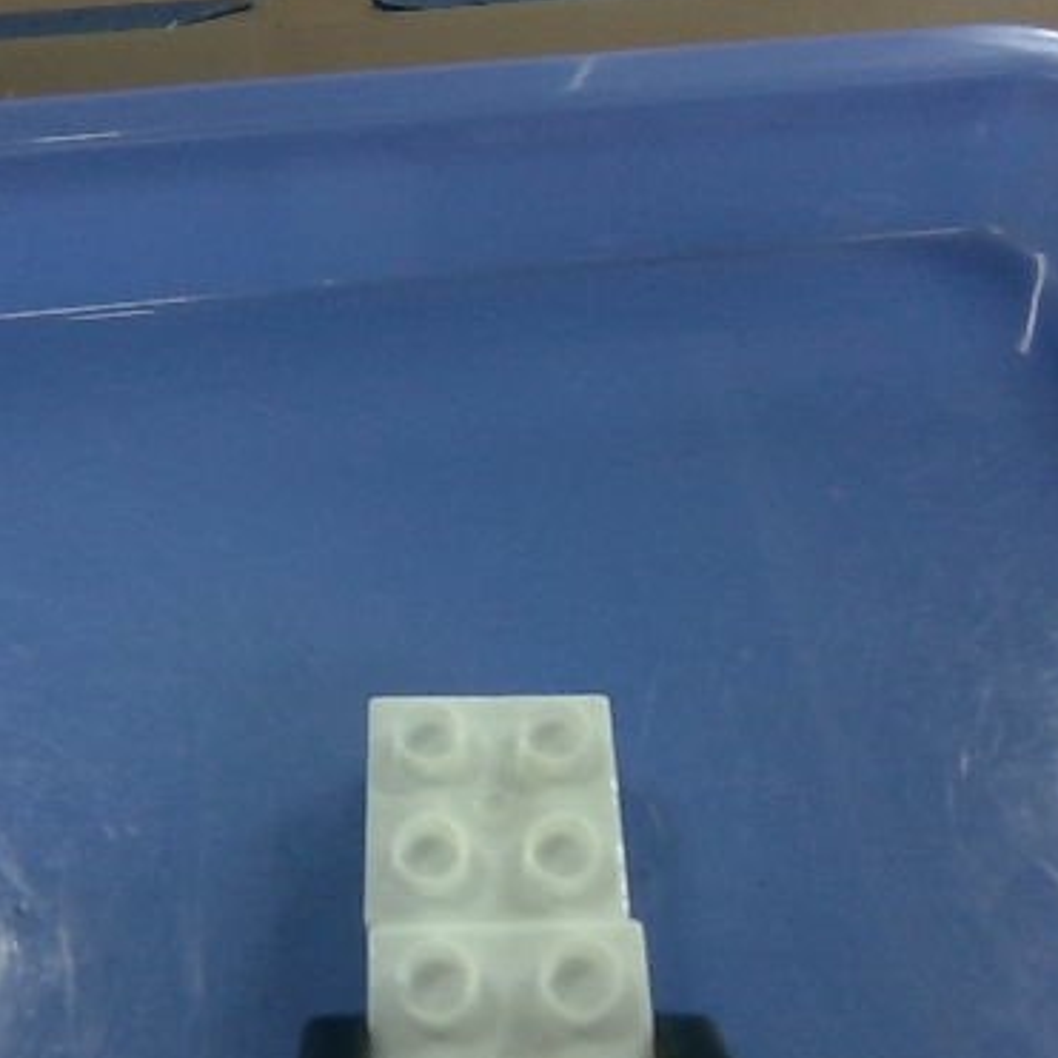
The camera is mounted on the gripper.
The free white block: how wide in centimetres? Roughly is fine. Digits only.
3
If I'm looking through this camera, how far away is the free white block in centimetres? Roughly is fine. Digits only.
17
